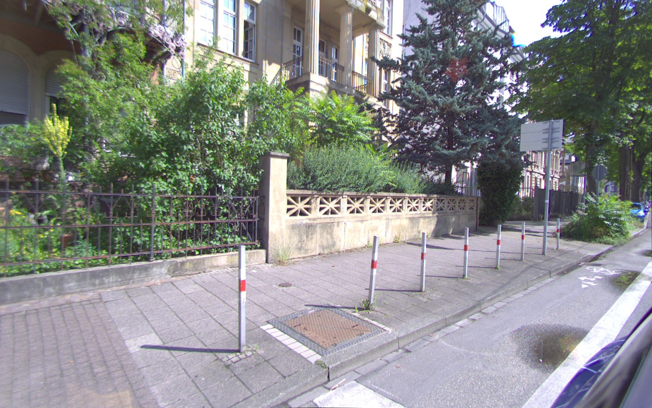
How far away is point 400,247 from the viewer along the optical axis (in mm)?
8695

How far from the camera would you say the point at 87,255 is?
4.47 m

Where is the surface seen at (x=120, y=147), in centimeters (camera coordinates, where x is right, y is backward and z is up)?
(-370, -620, 93)

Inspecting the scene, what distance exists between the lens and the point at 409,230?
1006cm

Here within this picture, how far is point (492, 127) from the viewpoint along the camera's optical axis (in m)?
11.7

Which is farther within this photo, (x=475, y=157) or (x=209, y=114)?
(x=475, y=157)

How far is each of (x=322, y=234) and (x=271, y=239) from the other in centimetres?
142

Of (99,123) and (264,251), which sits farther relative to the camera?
(99,123)

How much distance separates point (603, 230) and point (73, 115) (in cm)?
1732

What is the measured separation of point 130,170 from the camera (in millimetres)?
5791

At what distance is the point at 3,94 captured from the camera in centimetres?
821

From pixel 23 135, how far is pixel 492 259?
10.1m

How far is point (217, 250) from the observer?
5.91 metres

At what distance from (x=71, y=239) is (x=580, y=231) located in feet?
53.7

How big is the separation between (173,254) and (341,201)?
3.95 meters

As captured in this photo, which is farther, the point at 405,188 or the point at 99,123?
the point at 405,188

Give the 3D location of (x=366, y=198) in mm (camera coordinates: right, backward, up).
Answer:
(1143, -8618, 44)

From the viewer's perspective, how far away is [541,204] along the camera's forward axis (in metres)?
22.1

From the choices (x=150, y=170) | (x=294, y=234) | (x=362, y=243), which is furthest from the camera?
(x=362, y=243)

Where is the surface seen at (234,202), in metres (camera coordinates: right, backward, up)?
(-1.64, -6.35, -0.04)

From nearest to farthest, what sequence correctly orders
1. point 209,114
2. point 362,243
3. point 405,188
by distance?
point 209,114 < point 362,243 < point 405,188

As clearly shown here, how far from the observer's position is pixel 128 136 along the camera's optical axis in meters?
5.35

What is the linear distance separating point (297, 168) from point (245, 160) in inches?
70.9
